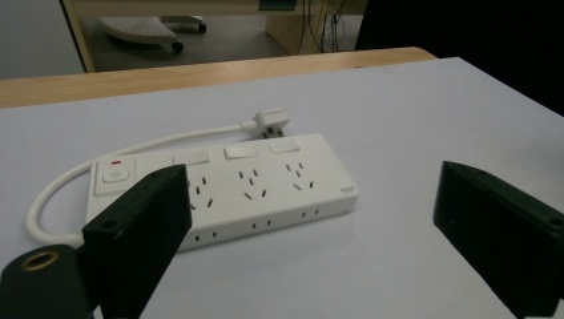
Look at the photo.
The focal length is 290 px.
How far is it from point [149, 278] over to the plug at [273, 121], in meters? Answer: 0.238 m
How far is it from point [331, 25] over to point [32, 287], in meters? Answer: 1.990 m
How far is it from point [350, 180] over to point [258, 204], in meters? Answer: 0.091 m
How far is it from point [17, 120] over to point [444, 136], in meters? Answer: 0.498 m
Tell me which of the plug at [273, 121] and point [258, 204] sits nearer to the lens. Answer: point [258, 204]
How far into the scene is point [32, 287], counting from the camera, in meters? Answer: 0.051 m
